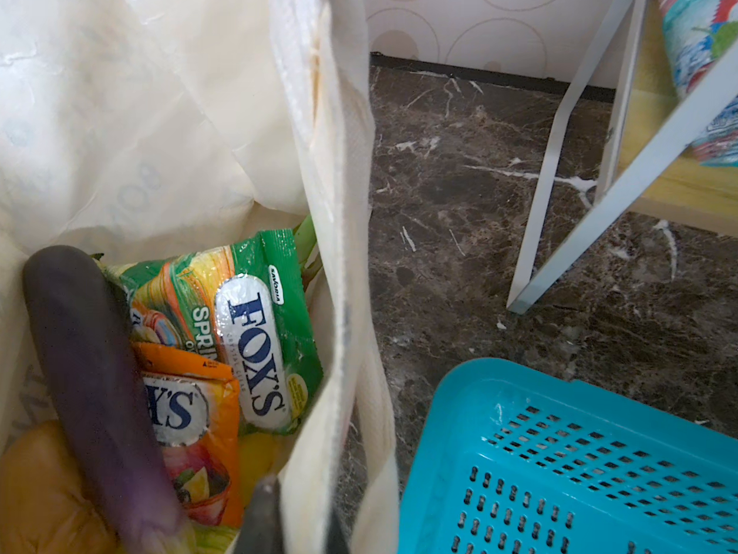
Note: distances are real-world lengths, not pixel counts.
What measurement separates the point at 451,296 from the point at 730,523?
197mm

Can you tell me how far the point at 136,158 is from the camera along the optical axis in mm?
217

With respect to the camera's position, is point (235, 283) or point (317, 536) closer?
point (317, 536)

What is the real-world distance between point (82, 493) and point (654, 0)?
389 millimetres

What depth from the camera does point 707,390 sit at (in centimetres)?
34.1

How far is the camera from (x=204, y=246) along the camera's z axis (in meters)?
0.26

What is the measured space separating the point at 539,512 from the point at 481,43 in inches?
16.66

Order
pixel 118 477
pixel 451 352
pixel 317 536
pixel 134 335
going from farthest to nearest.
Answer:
pixel 451 352 → pixel 134 335 → pixel 118 477 → pixel 317 536

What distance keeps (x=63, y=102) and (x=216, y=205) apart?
10.3 centimetres

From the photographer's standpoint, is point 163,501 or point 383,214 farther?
point 383,214

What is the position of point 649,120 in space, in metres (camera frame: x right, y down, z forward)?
(0.132, -0.072, 0.221)

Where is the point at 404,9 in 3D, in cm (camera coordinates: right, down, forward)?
(3.5, -27.5, 44.5)

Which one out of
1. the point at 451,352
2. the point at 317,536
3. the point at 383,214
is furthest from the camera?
the point at 383,214

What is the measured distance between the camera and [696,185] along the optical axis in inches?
8.10

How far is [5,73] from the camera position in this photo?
0.502ft

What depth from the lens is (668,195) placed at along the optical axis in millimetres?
207

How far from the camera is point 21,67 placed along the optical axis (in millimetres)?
154

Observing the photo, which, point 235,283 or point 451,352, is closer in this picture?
point 235,283

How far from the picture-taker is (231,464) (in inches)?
8.28

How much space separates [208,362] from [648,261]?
36.1cm

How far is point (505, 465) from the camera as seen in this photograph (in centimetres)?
31.4

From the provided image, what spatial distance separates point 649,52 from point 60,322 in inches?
13.40

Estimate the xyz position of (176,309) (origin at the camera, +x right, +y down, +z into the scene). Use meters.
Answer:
(-0.117, 0.019, 0.221)
